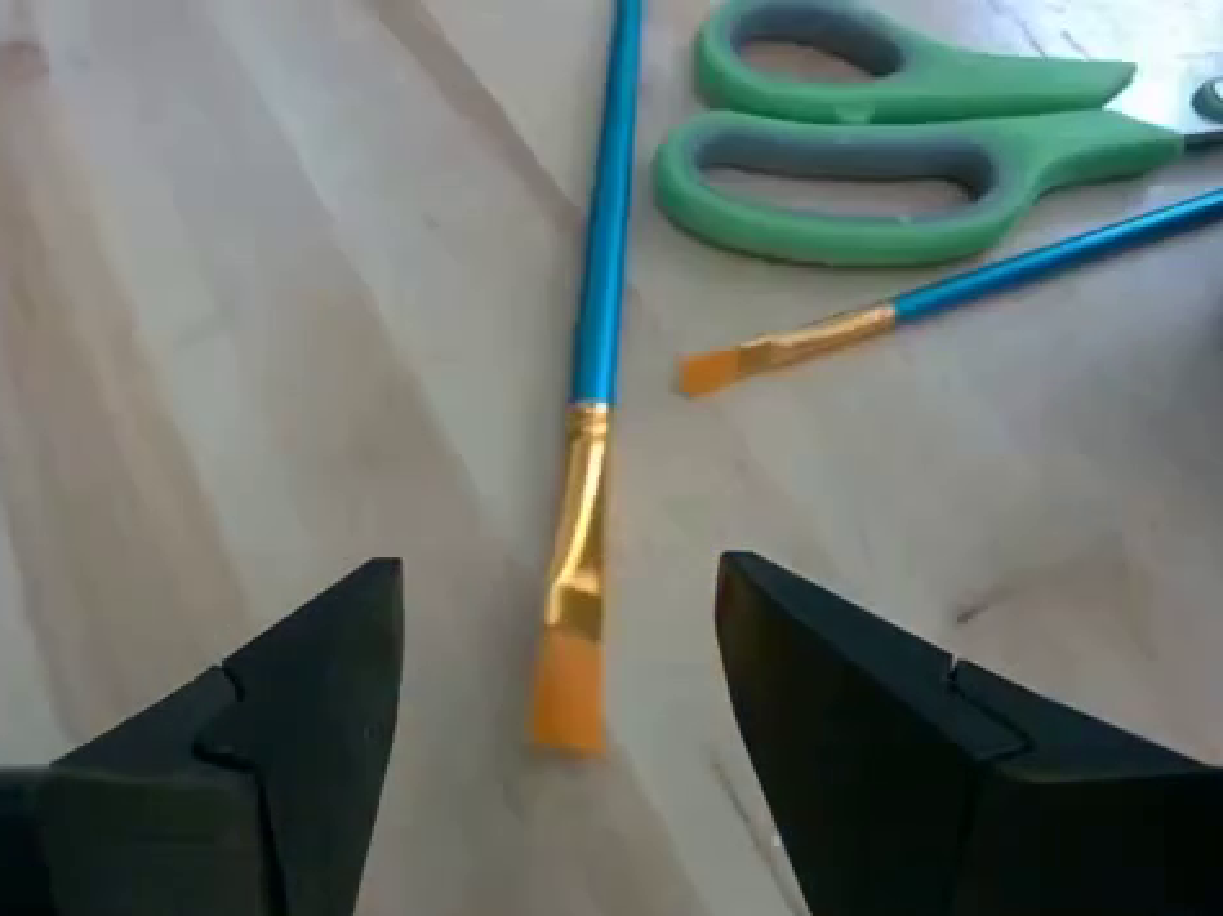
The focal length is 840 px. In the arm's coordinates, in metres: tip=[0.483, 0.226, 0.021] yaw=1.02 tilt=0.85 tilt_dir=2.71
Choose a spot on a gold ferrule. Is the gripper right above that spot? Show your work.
Gold ferrule: pixel (574, 605)
Going straight down, the gripper lands at: (587, 644)
Offset right in the image: about -0.001 m
Offset up in the image: about 0.006 m
Image right, in the arm's axes = (cos(yaw), sin(yaw)) = (cos(1.02), sin(1.02)) = (0.523, 0.852)
Image up, in the arm's axes = (-sin(yaw), cos(yaw)) = (-0.852, 0.523)
Move = offset right * image right + offset up * image up = -0.001 * (0.523, 0.852) + 0.006 * (-0.852, 0.523) = (-0.006, 0.002) m
New position = tip + move = (0.483, 0.226) + (-0.006, 0.002) = (0.477, 0.228) m
Length of the move = sqrt((-0.006)^2 + 0.002^2) = 0.006 m
Lined up (within 0.02 m)? 0.006 < 0.02, so yes
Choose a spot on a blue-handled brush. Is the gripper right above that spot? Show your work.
Blue-handled brush: pixel (568, 731)
Going straight down, the gripper lands at: (587, 644)
Offset right in the image: about -0.003 m
Offset up in the image: about -0.012 m
Image right, in the arm's axes = (cos(yaw), sin(yaw)) = (cos(1.02), sin(1.02)) = (0.523, 0.852)
Image up, in the arm's axes = (-sin(yaw), cos(yaw)) = (-0.852, 0.523)
Move = offset right * image right + offset up * image up = -0.003 * (0.523, 0.852) + (-0.012) * (-0.852, 0.523) = (0.009, -0.009) m
New position = tip + move = (0.483, 0.226) + (0.009, -0.009) = (0.492, 0.217) m
Length of the move = sqrt(0.009^2 + (-0.009)^2) = 0.013 m
Lined up (within 0.02 m)? 0.013 < 0.02, so yes
